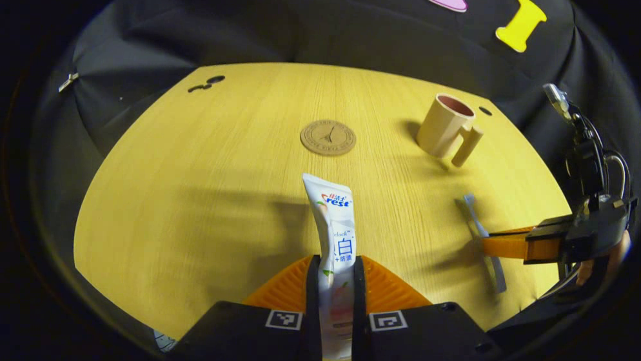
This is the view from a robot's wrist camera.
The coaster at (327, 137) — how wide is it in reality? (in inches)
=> 3.5 in
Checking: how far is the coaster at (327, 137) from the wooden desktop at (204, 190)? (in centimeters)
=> 20.3 cm
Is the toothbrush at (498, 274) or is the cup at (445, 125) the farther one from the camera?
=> The cup
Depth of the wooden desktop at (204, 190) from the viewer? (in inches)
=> 8.9 in
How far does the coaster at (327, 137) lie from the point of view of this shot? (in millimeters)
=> 321 mm
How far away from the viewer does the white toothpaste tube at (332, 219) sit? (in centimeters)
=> 13.8 cm
